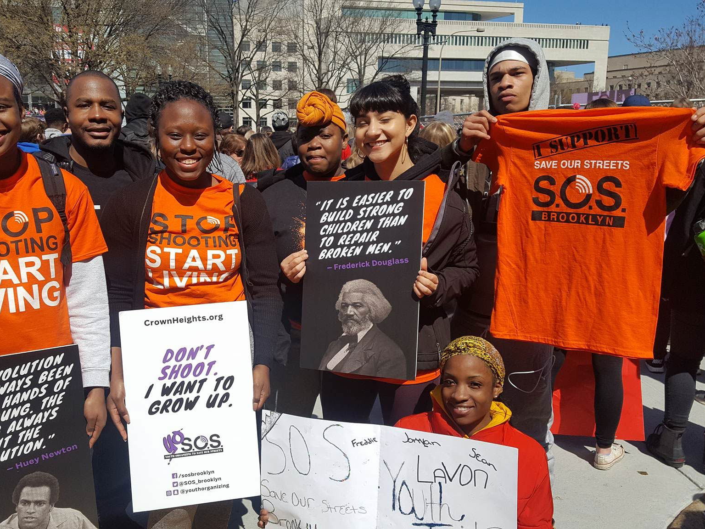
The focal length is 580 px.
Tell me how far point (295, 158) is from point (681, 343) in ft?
14.4

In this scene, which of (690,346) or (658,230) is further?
(690,346)

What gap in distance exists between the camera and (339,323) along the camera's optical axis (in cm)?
252

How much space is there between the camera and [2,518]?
2111 millimetres

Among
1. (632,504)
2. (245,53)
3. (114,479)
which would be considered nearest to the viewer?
(114,479)

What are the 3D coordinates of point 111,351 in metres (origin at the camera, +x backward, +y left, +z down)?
(-2.39, 1.02, 0.37)

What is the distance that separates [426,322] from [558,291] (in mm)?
687

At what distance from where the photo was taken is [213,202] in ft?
8.10

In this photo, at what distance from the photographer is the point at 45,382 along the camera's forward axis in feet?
6.98

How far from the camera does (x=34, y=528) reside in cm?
216

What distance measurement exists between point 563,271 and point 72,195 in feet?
7.28

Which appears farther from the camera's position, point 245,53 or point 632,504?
point 245,53

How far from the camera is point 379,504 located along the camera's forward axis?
2366mm

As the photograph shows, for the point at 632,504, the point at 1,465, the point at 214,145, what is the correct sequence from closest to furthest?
the point at 1,465, the point at 214,145, the point at 632,504

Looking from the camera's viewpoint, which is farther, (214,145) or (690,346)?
(690,346)

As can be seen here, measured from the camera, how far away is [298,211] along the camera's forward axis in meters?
2.98

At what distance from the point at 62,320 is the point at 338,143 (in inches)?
64.6

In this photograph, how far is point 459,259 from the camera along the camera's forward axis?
2717mm

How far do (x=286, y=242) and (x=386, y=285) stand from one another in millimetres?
687

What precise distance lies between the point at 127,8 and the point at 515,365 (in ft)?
66.9

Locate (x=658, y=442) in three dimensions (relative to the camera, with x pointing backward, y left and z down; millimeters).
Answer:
(-4129, -2141, 1247)

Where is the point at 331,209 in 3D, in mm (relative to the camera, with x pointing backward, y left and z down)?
(-2551, 96, -245)

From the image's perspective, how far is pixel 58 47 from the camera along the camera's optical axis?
57.9ft
